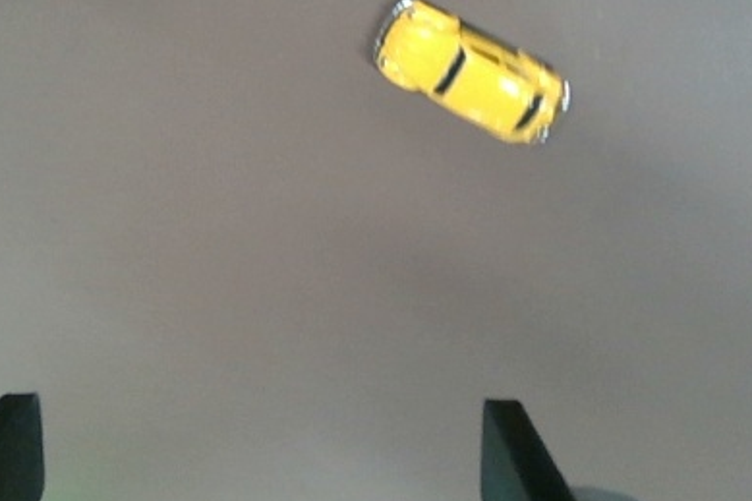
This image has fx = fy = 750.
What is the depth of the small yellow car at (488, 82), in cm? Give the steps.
Physical size: about 11.1 cm
Opposite edges: (382, 26), (556, 119)
Size in pixels = sqrt((556 - 382)^2 + (119 - 26)^2) = 197 px
Distance from the camera = focal length * physical size / size in pixels = 750 * 11.1 / 197 = 42.3 cm
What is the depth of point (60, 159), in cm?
48.5
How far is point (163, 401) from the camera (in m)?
0.555
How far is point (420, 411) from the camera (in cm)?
53.6
